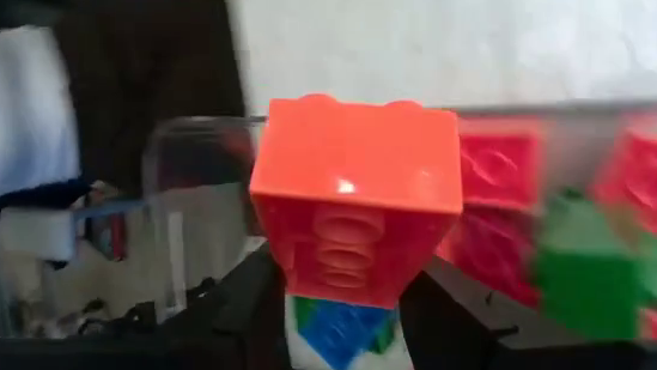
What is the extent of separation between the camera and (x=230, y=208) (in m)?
0.313

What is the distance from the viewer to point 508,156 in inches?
6.46

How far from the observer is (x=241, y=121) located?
0.291 metres

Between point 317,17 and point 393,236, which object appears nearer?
point 393,236

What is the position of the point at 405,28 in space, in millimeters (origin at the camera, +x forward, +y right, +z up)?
(218, 42, 87)

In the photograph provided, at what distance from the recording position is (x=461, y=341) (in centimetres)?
7.3

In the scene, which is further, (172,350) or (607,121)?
(607,121)

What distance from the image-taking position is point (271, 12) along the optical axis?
0.901 ft

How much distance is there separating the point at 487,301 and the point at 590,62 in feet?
0.494

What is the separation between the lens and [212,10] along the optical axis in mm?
313

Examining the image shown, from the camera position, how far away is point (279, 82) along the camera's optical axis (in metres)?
0.281

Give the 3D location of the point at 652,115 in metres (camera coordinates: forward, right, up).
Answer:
(0.163, 0.130, 0.028)

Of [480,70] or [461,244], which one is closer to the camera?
[461,244]

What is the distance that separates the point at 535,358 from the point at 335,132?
0.043 m

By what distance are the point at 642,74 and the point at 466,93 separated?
7.0cm

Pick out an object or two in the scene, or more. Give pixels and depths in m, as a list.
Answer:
- small orange studded plastic brick [357, 195]: 0.058 m

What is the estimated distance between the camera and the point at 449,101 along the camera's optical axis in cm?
21.0

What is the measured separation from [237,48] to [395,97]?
5.61 inches
